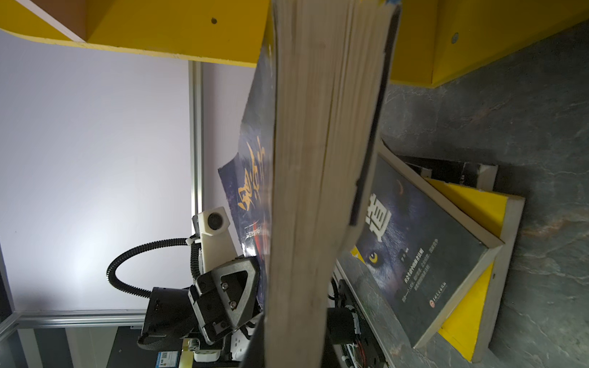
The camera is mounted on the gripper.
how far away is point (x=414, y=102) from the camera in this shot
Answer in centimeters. approximately 34.8 centimeters
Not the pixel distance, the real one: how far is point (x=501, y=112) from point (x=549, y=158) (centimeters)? approximately 5.7 centimeters
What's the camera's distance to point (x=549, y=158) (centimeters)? approximately 18.8 centimeters
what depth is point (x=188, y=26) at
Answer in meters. approximately 0.250 meters
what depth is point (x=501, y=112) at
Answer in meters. approximately 0.226 meters
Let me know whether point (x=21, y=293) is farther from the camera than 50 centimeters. yes
